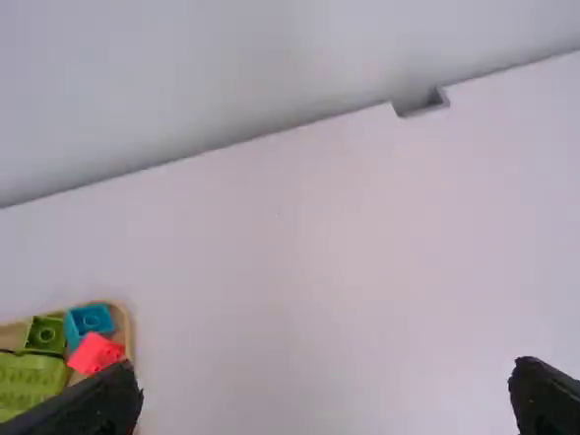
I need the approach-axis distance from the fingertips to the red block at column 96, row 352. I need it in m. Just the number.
0.183
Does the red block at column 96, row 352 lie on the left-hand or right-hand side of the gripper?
left
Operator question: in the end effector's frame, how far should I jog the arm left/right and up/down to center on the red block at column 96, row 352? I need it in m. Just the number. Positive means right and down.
-0.197, 0.159
